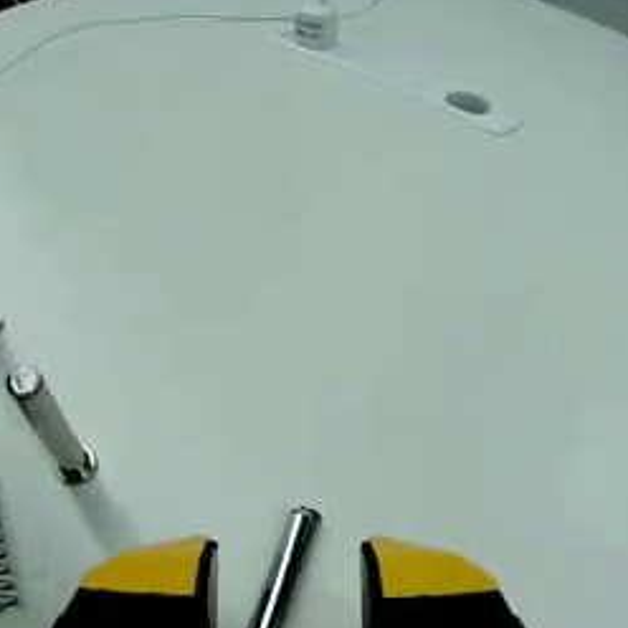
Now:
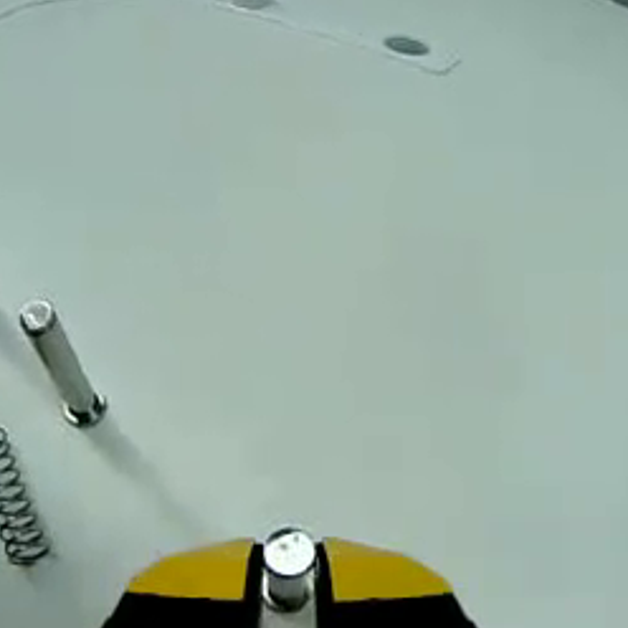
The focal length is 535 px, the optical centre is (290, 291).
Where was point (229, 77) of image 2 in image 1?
[279, 122]
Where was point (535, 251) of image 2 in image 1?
[574, 346]
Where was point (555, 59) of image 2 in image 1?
[622, 127]
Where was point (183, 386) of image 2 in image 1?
[177, 457]
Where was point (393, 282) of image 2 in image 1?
[416, 369]
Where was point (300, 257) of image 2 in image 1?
[321, 331]
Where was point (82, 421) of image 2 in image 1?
[71, 478]
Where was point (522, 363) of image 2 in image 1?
[539, 472]
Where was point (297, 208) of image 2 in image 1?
[327, 276]
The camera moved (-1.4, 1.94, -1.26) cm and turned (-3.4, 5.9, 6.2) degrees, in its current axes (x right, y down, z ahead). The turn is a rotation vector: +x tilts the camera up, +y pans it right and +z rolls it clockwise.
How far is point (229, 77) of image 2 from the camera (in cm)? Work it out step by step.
Same point in image 1: (279, 122)
Lens distortion: too large to triangulate
Depth by eye ≈ 37.2 cm
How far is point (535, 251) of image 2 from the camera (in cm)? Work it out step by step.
Same point in image 1: (574, 346)
Lens distortion: too large to triangulate
Depth by eye ≈ 25.9 cm
